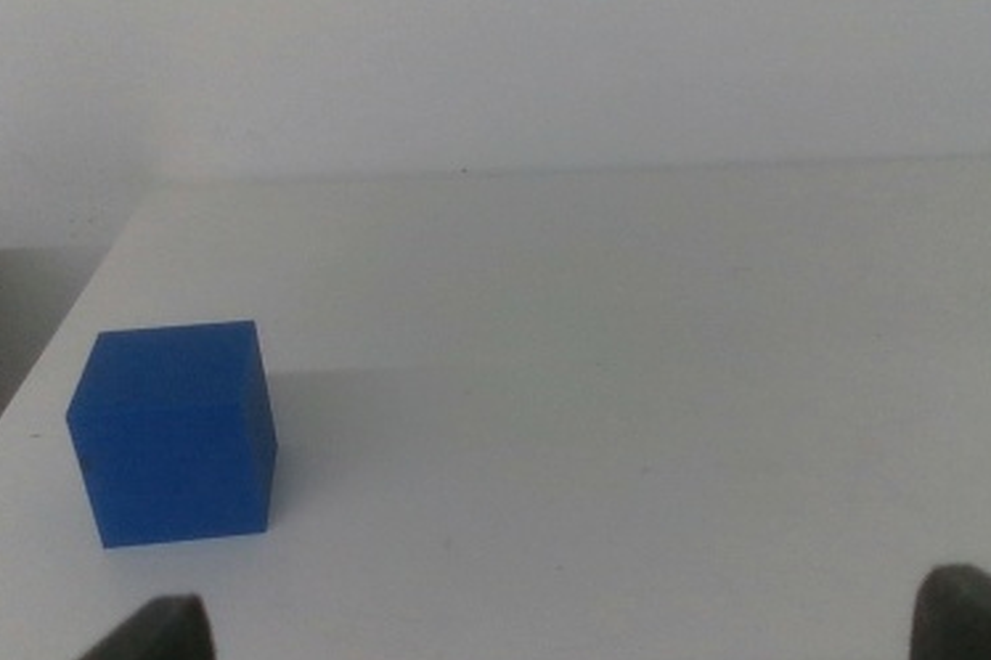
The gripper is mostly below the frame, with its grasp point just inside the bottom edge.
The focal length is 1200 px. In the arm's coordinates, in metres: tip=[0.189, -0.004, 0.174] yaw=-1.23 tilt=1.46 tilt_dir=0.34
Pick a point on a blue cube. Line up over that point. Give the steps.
Blue cube: pixel (173, 430)
Spot straight below the gripper: below the image
Offset right in the image ≈ -0.116 m
Offset up in the image ≈ 0.223 m
Image right, in the arm's axes = (cos(yaw), sin(yaw)) = (cos(-1.23), sin(-1.23)) = (0.334, -0.942)
Image up, in the arm's axes = (-sin(yaw), cos(yaw)) = (0.942, 0.334)
Move = offset right · image right + offset up · image up = -0.116 · (0.334, -0.942) + 0.223 · (0.942, 0.334) = (0.171, 0.184) m
New position = tip + move = (0.189, -0.004) + (0.171, 0.184) = (0.360, 0.180) m
Distance to move = √(0.171² + 0.184²) = 0.251 m
Lined up before moving (within 0.02 m)? 0.251 ≥ 0.02, so no
